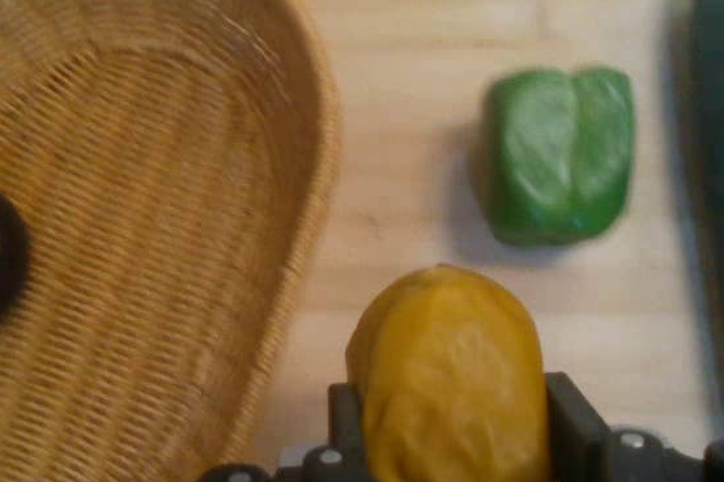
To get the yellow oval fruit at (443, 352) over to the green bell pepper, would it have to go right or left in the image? Right
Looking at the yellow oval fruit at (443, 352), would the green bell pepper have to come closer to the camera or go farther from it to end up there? Closer
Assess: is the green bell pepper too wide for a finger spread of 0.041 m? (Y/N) Y
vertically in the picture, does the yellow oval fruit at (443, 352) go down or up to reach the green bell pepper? Up
